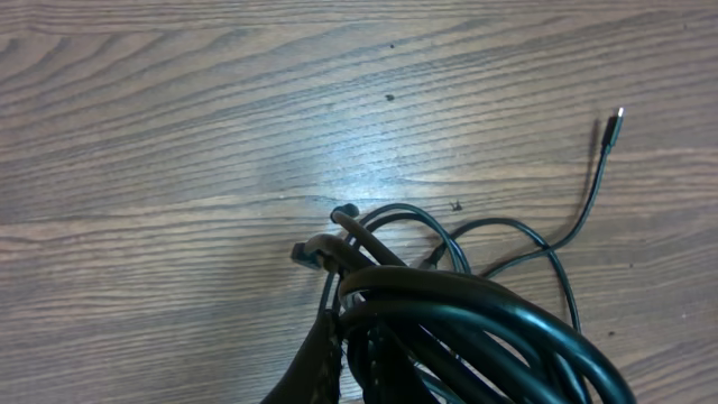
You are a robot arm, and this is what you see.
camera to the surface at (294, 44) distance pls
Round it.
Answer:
I'd estimate 10in.
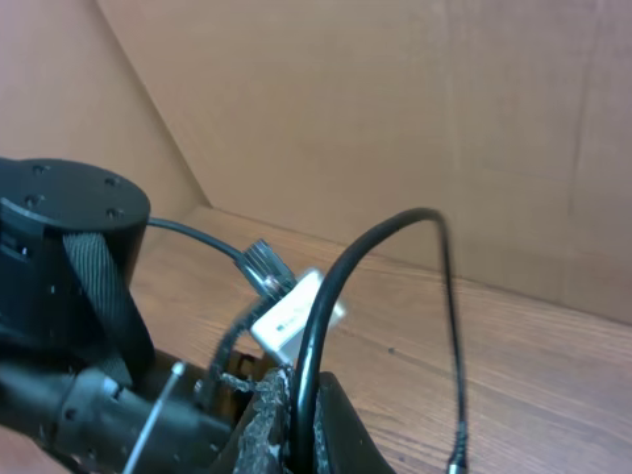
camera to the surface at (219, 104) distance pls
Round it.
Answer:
I'd estimate 31in.
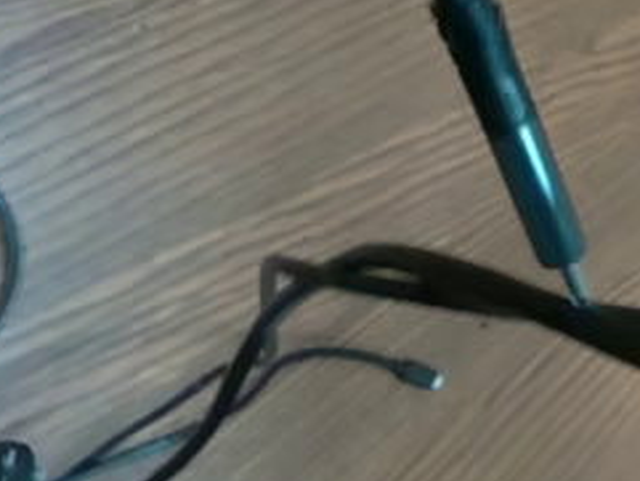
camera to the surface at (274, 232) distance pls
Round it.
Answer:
I'd estimate 18in.
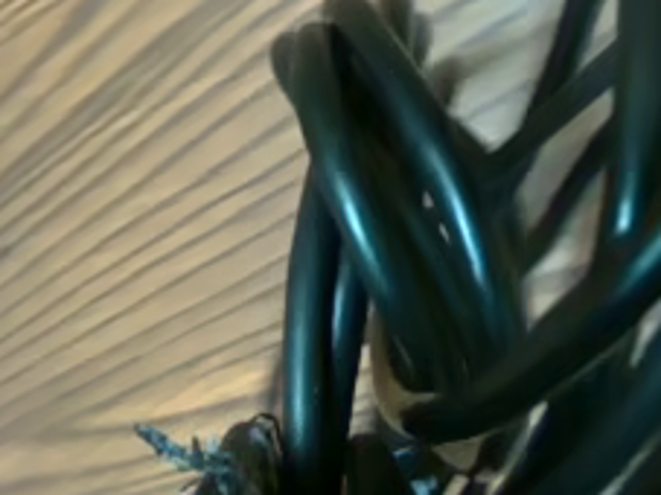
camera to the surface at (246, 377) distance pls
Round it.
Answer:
I'd estimate 11in.
